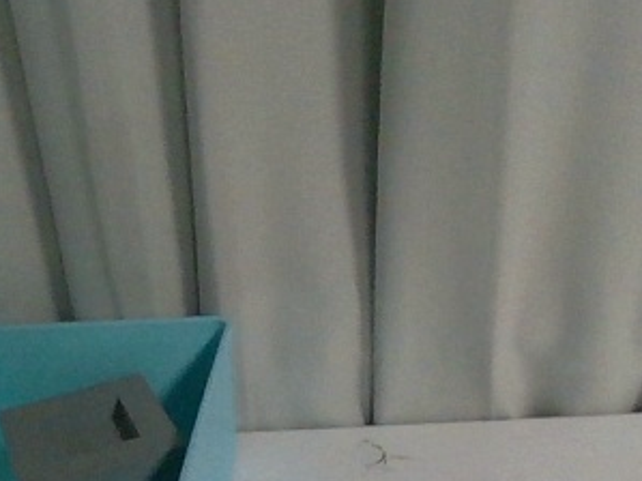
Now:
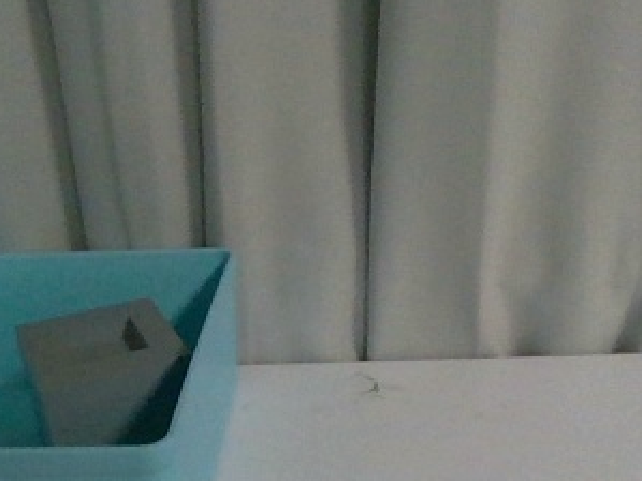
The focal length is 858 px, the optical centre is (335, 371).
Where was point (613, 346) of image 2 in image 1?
[634, 405]
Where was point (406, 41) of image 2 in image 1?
[411, 99]
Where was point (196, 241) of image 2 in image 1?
[189, 300]
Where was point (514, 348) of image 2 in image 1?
[529, 409]
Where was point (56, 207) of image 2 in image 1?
[40, 275]
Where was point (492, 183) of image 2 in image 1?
[506, 244]
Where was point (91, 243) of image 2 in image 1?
[75, 304]
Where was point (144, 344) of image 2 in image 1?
[136, 433]
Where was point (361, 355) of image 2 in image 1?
[368, 419]
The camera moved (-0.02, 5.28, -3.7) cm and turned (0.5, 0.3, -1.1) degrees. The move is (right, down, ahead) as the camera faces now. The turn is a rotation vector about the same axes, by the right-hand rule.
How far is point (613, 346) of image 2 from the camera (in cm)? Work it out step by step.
Match in image 1: (634, 405)
Lens distortion: small
Corrected for the turn = (634, 405) rotated by (-0.5, -0.3, 1.1) degrees = (628, 418)
Shift in y = 418 − 346 = 72 px
Pixels from centre = 418 − 371 = 47 px
Depth = (focal length × move down − pixels from centre × move ahead) ÷ shift = (858 × 5.28 − 47 × (-3.7)) ÷ 72 = (4530.24 − (-173.9)) ÷ 72 = 4704.14 ÷ 72 = 65.3 cm
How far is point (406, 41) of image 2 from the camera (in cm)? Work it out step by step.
Match in image 1: (411, 99)
Lens distortion: small
Corrected for the turn = (411, 99) rotated by (-0.5, -0.3, 1.1) degrees = (411, 109)
Shift in y = 109 − 41 = 68 px
Pixels from centre = 109 − 371 = -262 px
Depth = (focal length × move down − pixels from centre × move ahead) ÷ shift = (858 × 5.28 − (-262) × (-3.7)) ÷ 68 = (4530.24 − 969.4) ÷ 68 = 3560.84 ÷ 68 = 52.4 cm
